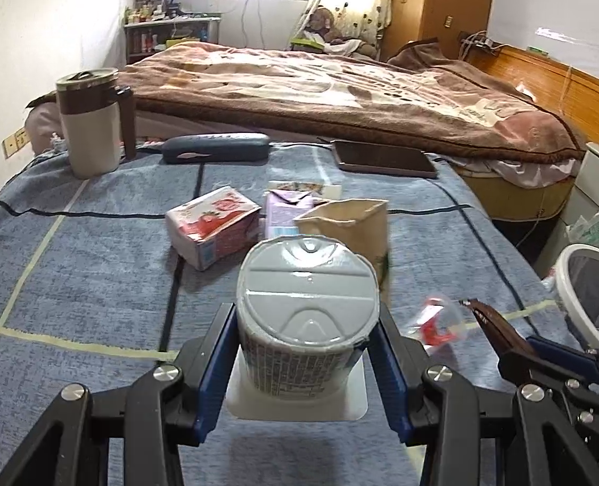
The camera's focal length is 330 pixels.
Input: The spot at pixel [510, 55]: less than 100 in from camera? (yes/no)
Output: Yes
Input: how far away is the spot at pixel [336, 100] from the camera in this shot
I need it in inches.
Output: Roughly 38.0 in
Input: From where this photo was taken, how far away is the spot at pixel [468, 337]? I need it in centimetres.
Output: Roughly 23.1 cm
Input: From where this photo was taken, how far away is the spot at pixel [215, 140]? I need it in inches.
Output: Roughly 16.1 in
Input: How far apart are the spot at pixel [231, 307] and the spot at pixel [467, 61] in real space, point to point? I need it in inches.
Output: Roughly 95.6 in
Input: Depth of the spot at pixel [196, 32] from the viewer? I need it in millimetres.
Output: Roughly 2054 mm
